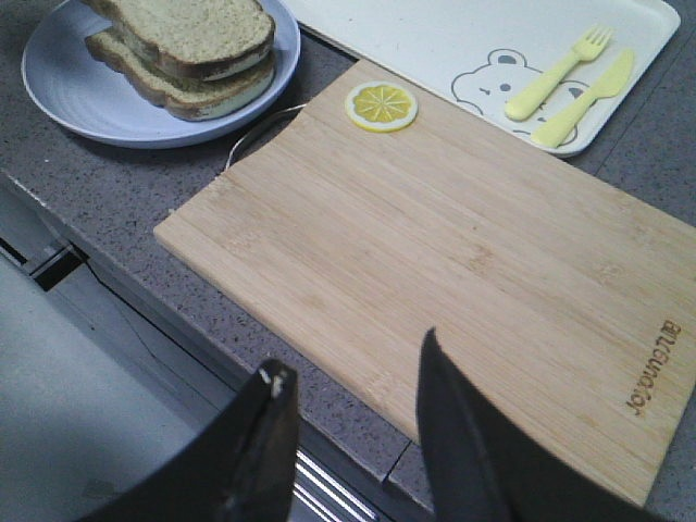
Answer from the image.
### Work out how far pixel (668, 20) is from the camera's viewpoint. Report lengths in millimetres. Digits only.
522

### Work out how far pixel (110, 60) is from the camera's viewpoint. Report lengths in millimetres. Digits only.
458

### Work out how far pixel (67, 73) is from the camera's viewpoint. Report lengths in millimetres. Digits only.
463

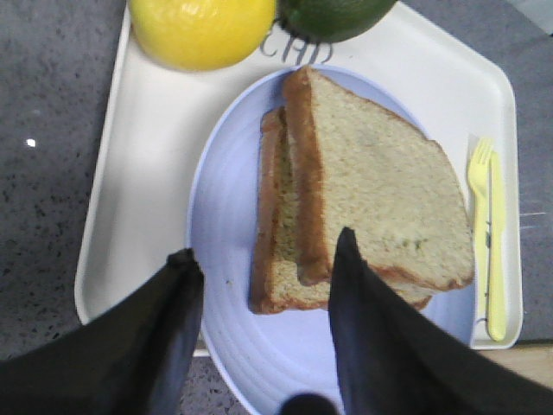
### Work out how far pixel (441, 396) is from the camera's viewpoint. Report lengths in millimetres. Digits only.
64

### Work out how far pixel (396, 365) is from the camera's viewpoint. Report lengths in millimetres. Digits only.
78

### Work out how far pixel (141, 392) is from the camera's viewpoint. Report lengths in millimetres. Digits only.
73

